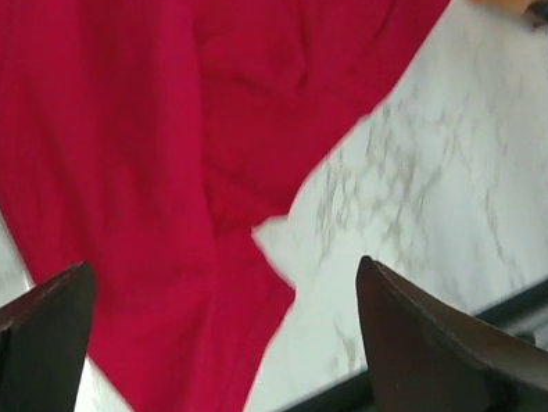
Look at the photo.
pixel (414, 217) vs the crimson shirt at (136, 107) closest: The crimson shirt at (136, 107).
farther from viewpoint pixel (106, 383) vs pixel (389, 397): Pixel (106, 383).
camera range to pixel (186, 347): 14.9 in.
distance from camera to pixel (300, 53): 17.7 in.
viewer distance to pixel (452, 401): 3.5 in.
